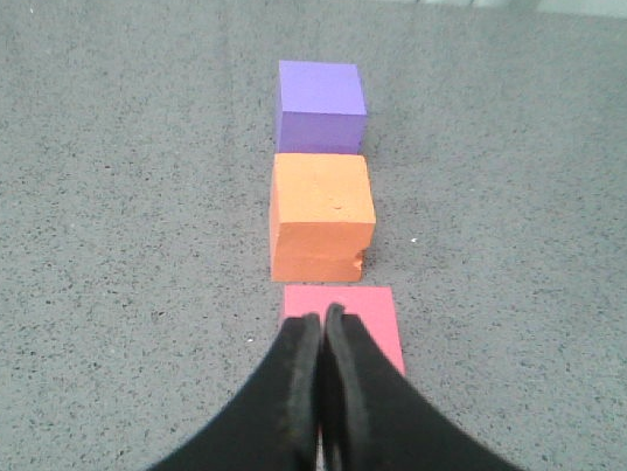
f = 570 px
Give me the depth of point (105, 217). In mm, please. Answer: 403
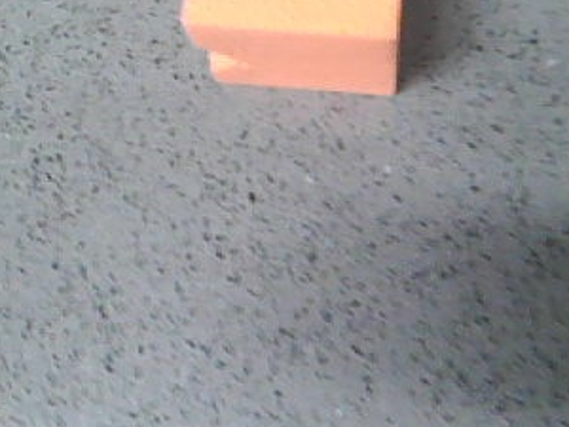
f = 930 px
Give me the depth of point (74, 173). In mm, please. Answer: 310
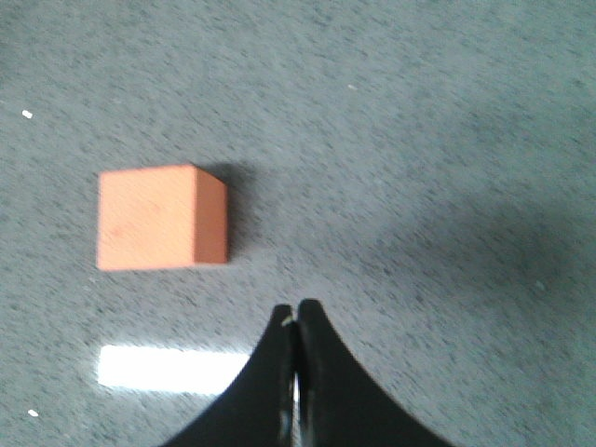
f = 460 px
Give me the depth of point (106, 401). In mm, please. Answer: 322
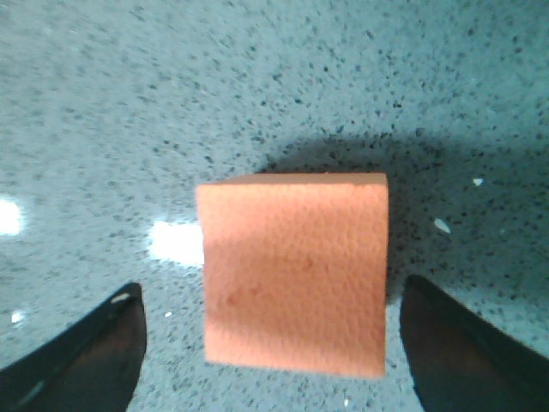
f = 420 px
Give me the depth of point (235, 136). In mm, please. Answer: 194
